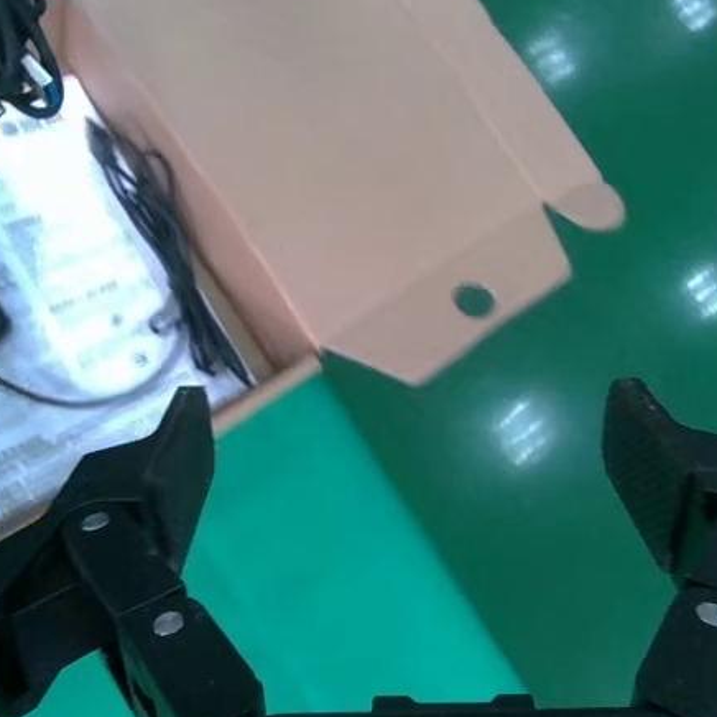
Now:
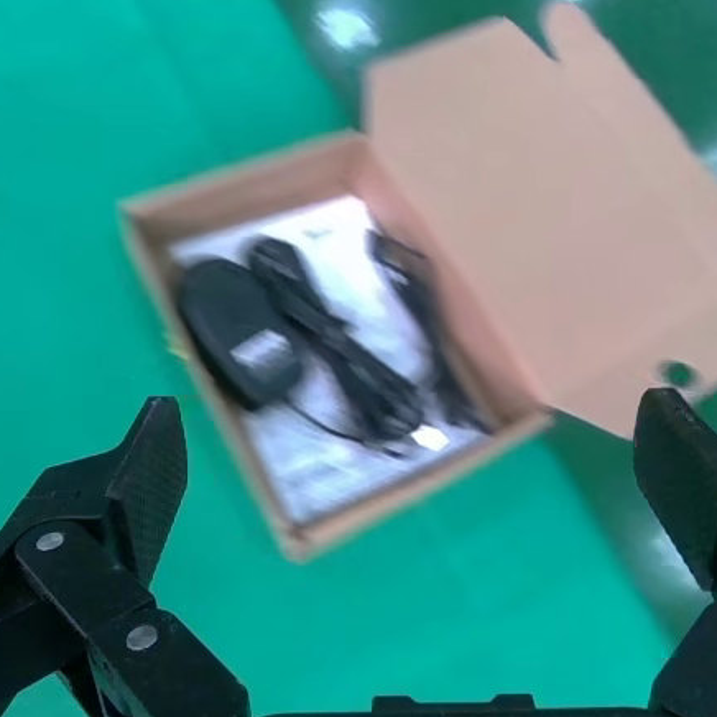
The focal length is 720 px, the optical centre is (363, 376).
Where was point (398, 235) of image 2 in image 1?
[124, 128]
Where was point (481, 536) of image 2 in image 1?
[247, 510]
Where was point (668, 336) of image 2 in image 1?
[465, 256]
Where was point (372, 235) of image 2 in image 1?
[92, 127]
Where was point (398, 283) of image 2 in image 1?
[129, 193]
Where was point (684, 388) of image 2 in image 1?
[480, 320]
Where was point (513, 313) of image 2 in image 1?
[275, 232]
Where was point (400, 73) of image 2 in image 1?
out of view
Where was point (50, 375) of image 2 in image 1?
out of view
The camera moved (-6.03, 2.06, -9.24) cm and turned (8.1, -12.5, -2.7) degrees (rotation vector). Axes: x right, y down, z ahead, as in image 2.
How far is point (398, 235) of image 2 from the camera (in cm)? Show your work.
Match in image 1: (124, 128)
Lens distortion: small
With the camera's turn undone = (124, 128) rotated by (-8.1, 12.5, 2.7) degrees = (303, 239)
Shift in x = 303 - 398 = -95 px
Pixels from centre = 303 - 363 = -60 px
Depth = (focal length * move right - pixels from centre * move ahead) / shift = (720 * (-6.03) - (-60) * (-9.24)) / (-95) = (-4341.6 - 554.4) / (-95) = -4896 / (-95) = 51.5 cm
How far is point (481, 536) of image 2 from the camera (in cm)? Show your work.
Match in image 1: (247, 510)
Lens distortion: small
With the camera's turn undone = (247, 510) rotated by (-8.1, 12.5, 2.7) degrees = (395, 615)
Shift in x = 395 - 481 = -86 px
Pixels from centre = 395 - 363 = 32 px
Depth = (focal length * move right - pixels from centre * move ahead) / shift = (720 * (-6.03) - 32 * (-9.24)) / (-86) = (-4341.6 - (-295.68)) / (-86) = -4045.92 / (-86) = 47.0 cm
